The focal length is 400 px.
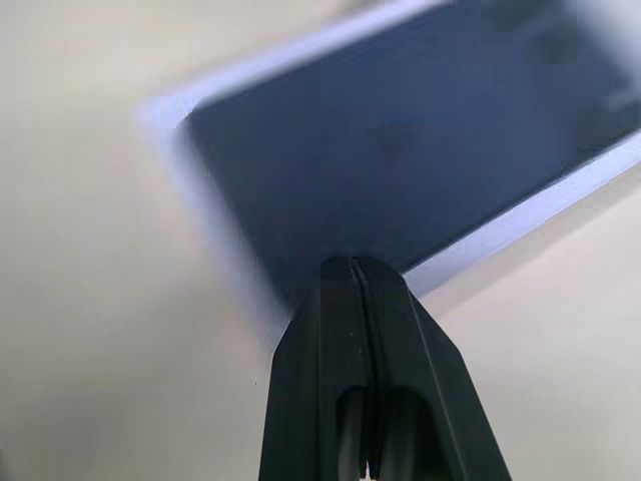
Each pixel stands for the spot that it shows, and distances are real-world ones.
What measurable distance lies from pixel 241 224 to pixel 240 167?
0.02 meters

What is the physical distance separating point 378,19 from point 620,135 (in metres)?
0.09

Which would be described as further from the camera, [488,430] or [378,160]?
[378,160]

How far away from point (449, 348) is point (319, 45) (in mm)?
99

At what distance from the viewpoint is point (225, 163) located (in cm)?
10.6

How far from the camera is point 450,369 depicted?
0.206ft

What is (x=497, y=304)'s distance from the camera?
0.403 ft

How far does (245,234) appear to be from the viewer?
0.333ft

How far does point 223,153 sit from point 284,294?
0.136ft

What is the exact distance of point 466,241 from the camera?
0.11m

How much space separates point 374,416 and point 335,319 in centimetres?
1.6

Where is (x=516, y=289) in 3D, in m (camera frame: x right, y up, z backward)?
(0.064, -0.016, -0.125)

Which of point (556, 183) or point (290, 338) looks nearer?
point (290, 338)

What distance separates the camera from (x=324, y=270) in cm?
8.4

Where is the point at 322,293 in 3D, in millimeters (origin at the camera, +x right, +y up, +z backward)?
(1, -10, -73)

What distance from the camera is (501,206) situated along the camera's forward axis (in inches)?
4.40

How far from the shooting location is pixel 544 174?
116mm

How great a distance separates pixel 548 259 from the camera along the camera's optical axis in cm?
12.8

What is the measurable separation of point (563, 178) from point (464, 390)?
0.09 meters

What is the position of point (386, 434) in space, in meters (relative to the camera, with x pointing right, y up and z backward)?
(0.011, -0.031, -0.062)
